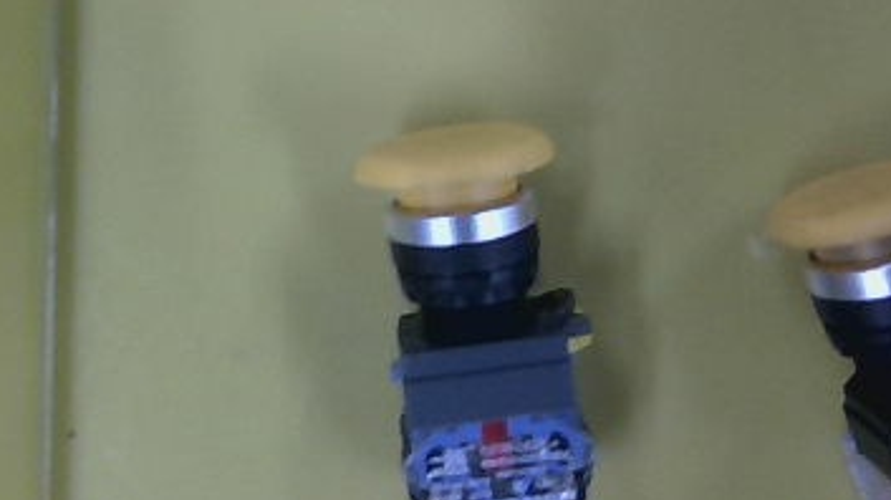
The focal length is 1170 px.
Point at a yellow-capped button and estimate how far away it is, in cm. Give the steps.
Pixel: (460, 167)
Opposite edges: (354, 175), (548, 160)
Size in pixels = sqrt((548 - 354)^2 + (175 - 160)^2) = 195 px
True size ≈ 3.7 cm
Distance = focal length * true size / size in pixels = 1170 * 3.7 / 195 = 22.2 cm
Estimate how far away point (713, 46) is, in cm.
24.3
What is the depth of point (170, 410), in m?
0.254
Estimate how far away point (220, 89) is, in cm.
24.8
